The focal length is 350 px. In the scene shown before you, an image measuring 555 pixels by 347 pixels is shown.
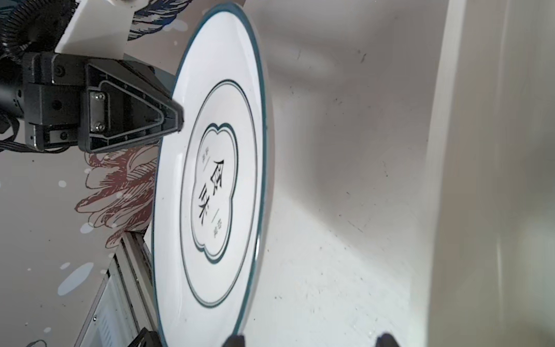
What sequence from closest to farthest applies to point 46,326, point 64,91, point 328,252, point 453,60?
point 453,60 < point 64,91 < point 328,252 < point 46,326

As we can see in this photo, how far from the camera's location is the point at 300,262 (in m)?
0.324

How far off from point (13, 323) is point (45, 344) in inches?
2.75

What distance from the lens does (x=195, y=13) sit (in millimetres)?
571

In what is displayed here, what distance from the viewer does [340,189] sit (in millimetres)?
307

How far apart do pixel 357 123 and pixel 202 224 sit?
16.6 cm

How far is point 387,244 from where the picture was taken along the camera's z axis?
0.261 meters

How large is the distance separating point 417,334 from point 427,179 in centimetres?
6.1

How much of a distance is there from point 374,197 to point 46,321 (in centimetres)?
63.0

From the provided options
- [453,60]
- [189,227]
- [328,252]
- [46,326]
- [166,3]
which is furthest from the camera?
[46,326]

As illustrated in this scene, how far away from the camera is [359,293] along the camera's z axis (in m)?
0.270

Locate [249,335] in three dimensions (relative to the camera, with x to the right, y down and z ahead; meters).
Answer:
(-0.025, 0.146, 0.352)

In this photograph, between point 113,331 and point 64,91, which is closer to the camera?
point 64,91

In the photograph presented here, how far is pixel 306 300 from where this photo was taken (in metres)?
0.309

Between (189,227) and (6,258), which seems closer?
(189,227)

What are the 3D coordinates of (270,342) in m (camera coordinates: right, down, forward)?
(-0.004, 0.143, 0.329)

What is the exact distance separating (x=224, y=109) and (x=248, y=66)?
0.039 metres

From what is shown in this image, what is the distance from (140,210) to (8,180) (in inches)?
7.45

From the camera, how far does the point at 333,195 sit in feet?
1.019

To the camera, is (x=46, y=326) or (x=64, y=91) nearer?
(x=64, y=91)

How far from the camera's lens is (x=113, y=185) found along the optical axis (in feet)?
2.008

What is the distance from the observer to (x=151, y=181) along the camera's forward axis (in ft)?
2.099

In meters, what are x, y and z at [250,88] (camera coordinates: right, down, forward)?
(-0.012, -0.038, 0.167)
